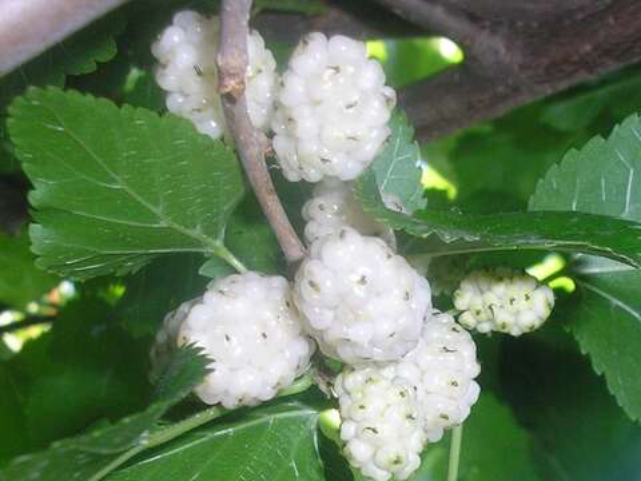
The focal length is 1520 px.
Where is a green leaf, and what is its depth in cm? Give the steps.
Pixel: (119, 185)
Edge pixels: (18, 150), (226, 217)
Apparent size = sqrt((226 - 18)**2 + (217 - 150)**2) = 219 px
Actual size ~ 3.2 cm
Depth = focal length * actual size / apparent size = 1520 * 3.2 / 219 = 22.2 cm
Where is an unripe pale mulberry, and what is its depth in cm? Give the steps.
Pixel: (330, 110)
Edge pixels: (317, 181), (343, 36)
Apparent size = sqrt((343 - 317)**2 + (181 - 36)**2) = 147 px
Actual size ~ 2.1 cm
Depth = focal length * actual size / apparent size = 1520 * 2.1 / 147 = 21.7 cm
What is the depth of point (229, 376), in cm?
21.9
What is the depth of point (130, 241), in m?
0.234
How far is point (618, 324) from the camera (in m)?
0.263
